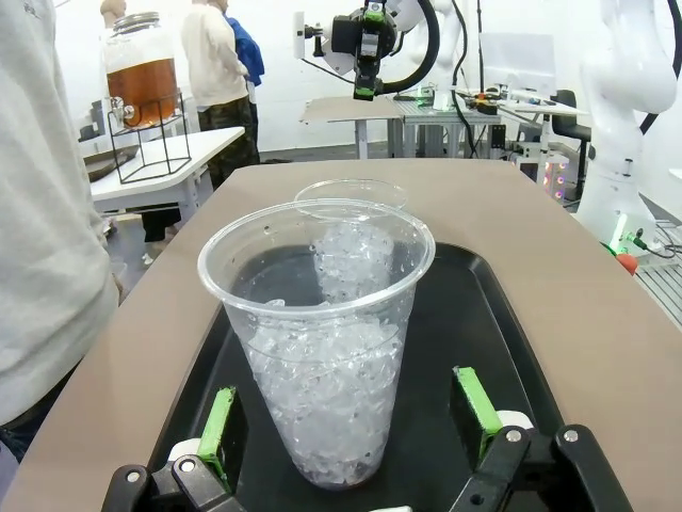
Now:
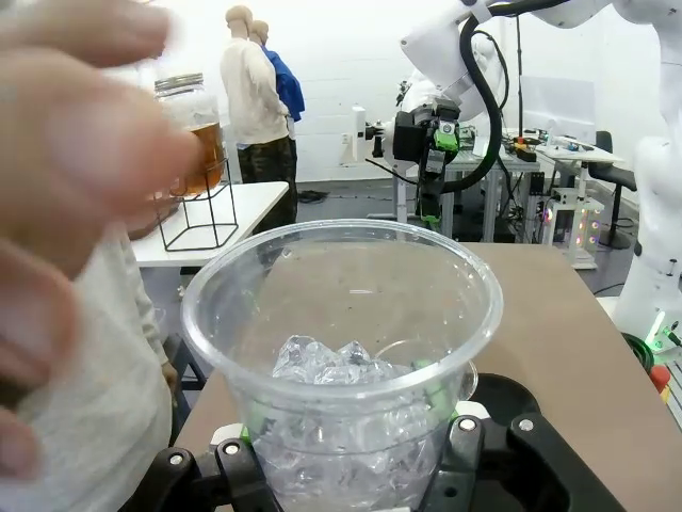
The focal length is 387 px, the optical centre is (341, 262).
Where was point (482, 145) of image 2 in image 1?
[441, 100]
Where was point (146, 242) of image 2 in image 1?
[103, 180]
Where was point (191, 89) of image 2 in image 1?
[147, 25]
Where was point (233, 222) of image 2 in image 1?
[187, 156]
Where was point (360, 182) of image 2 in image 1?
[325, 149]
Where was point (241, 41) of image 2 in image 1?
[201, 6]
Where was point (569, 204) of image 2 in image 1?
[532, 157]
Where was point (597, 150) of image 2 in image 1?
[560, 105]
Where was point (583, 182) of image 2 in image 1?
[546, 137]
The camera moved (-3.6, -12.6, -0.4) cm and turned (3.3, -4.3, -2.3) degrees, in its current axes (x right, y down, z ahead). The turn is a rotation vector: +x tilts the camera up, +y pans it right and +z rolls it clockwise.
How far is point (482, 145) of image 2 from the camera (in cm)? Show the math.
Match in image 1: (441, 100)
Lens distortion: too large to triangulate
Estimated depth ≈ 202.3 cm
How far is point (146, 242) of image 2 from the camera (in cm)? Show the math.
Match in image 1: (103, 180)
Lens distortion: too large to triangulate
Estimated depth ≈ 88.5 cm
